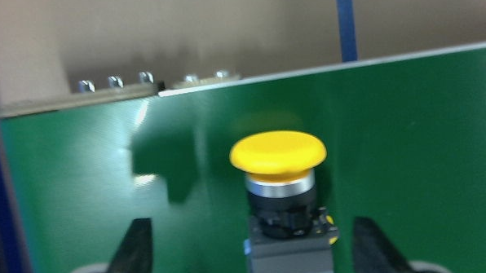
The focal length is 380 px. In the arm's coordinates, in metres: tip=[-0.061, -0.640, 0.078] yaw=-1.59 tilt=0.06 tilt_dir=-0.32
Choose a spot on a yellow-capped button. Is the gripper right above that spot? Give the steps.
Yellow-capped button: at (287, 153)
Where the gripper would land: (254, 219)
Gap right in the image: about 0.015 m
Gap up in the image: about 0.031 m
Image right, in the arm's axes = (cos(yaw), sin(yaw)) = (cos(-1.59), sin(-1.59)) = (-0.019, -1.000)
Image up, in the arm's axes = (-sin(yaw), cos(yaw)) = (1.000, -0.019)
Move = gap right * image right + gap up * image up = 0.015 * (-0.019, -1.000) + 0.031 * (1.000, -0.019) = (0.031, -0.016) m
Goal = tip + move = (-0.061, -0.640) + (0.031, -0.016) = (-0.030, -0.656) m
Length of the move = sqrt(0.031^2 + (-0.016)^2) = 0.035 m
Lined up (within 0.02 m)? 0.035 >= 0.02, so no
